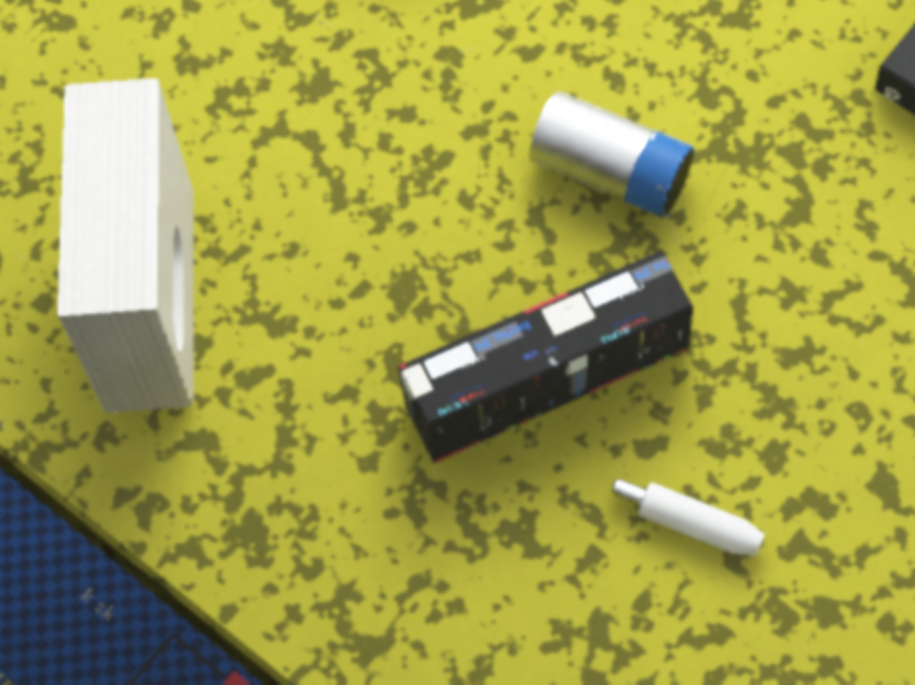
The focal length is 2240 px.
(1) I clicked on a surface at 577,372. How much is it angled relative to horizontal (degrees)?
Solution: 90°
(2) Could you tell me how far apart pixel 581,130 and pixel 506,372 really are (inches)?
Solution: 3.7 in
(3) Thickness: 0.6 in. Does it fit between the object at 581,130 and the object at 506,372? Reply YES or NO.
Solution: YES
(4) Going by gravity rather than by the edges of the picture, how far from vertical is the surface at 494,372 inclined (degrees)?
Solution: 90°
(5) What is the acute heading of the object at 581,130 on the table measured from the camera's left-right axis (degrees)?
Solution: 27°
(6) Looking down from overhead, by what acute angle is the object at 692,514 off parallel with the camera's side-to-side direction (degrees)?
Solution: 25°
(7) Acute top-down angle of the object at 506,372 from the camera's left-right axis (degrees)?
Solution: 25°
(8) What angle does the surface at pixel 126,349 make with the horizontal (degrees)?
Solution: 90°
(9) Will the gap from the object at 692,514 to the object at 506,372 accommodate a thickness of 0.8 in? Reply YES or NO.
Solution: YES
